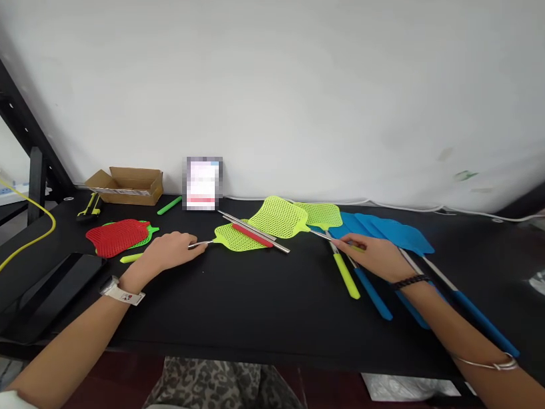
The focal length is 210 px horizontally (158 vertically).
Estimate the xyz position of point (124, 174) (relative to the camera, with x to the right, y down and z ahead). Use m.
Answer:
(-0.373, -0.099, 0.463)

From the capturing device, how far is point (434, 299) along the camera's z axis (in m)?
0.342

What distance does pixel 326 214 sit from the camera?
0.545 metres

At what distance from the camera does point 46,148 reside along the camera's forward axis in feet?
1.169

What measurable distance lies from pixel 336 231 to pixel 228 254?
0.241 meters

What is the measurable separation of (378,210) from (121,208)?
67.1 cm

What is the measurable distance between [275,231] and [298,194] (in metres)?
0.194

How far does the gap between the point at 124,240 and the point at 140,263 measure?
129mm

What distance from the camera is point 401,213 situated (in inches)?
27.17

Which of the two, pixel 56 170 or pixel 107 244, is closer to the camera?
pixel 107 244

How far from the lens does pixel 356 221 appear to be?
1.783 feet

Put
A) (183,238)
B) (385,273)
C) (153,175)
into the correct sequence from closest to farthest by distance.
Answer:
1. (183,238)
2. (385,273)
3. (153,175)

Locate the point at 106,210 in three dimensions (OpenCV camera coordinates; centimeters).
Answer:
(-39.1, 2.2, 42.8)

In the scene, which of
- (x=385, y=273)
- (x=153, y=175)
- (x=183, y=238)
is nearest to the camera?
(x=183, y=238)

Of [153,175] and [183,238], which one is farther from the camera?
[153,175]

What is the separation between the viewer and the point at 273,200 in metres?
0.474

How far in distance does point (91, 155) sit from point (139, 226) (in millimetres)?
267

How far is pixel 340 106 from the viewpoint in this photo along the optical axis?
0.466m

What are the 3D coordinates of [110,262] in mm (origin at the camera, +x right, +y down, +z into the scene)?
(-272, 133, 313)

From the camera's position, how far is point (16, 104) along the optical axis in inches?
11.03

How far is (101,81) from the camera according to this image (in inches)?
12.29

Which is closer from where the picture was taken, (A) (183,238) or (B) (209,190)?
(A) (183,238)

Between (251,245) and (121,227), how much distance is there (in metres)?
0.269
